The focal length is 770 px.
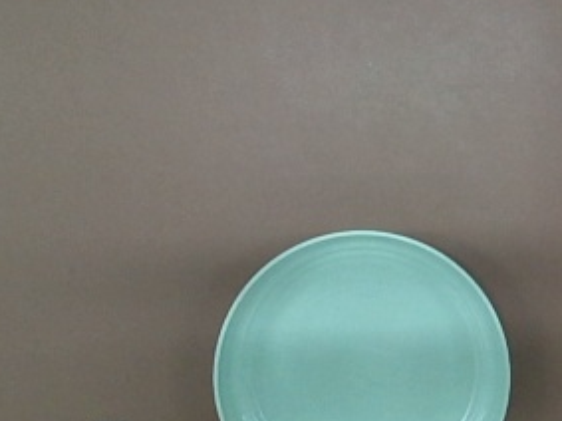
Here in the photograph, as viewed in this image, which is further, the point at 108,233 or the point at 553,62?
the point at 108,233

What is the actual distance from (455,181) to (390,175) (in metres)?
0.05

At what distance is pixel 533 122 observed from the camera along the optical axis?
1.696 feet

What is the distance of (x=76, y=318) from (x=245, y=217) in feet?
0.46

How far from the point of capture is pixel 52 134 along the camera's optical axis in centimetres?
57.3

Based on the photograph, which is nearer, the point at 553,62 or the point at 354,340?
the point at 553,62

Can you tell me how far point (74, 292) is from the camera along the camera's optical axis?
1.901ft

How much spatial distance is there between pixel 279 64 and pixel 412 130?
104mm

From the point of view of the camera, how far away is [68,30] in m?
0.56

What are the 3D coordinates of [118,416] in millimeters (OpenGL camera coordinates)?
(-112, -144, -581)

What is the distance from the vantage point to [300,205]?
54.8 cm

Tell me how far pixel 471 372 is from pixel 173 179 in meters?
0.25

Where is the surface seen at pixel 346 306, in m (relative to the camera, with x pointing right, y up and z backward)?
(0.047, -0.067, -0.544)

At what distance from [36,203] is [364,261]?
235 millimetres

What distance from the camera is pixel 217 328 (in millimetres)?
564

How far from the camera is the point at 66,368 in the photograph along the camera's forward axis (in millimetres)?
584

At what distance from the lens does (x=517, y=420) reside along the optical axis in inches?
21.02

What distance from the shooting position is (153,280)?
569mm

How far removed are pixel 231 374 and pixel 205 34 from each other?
236 mm

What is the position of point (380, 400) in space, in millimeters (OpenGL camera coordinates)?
(71, -132, -545)
